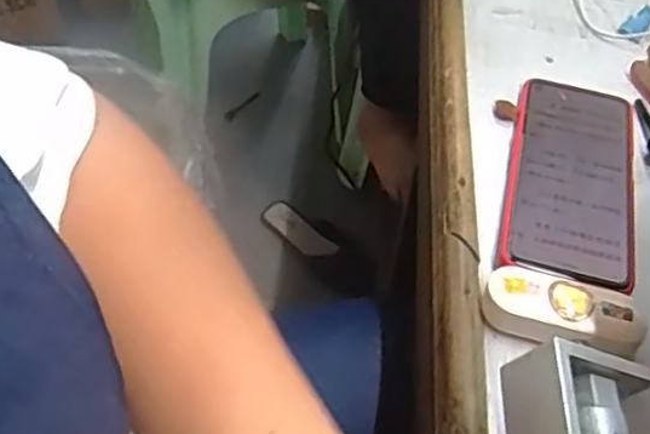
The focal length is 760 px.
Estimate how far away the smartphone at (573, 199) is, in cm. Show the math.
Edge pixels: (565, 84), (565, 277)
Physical span parallel to the image plane ~ 12.1 cm
Span in pixels = 277 - 84 = 193 px
Distance = focal length * physical span / span in pixels = 760 * 12.1 / 193 = 47.6 cm
